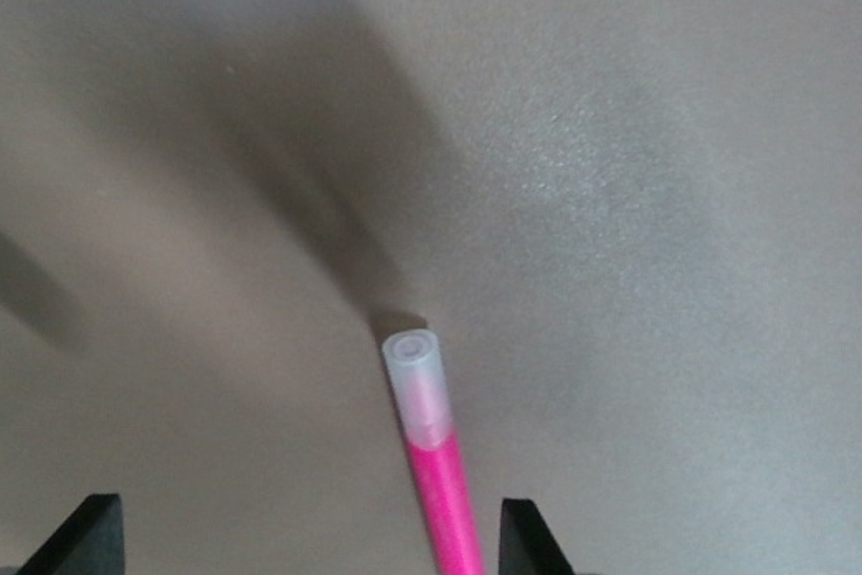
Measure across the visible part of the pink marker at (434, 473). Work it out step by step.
Real size ≈ 1.7 cm
Edges: (412, 478), (462, 467)
Size in the image = sqrt((462 - 412)^2 + (478 - 467)^2) = 51 px
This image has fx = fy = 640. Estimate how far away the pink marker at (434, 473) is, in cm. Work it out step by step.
Distance from the camera = focal length * real size / size in the image = 640 * 1.7 / 51 = 21.3 cm
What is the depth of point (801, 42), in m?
0.143
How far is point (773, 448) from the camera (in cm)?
21.9
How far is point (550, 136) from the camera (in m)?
0.154
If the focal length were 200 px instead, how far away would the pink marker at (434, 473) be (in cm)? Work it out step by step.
Distance from the camera = focal length * real size / size in the image = 200 * 1.7 / 51 = 6.7 cm
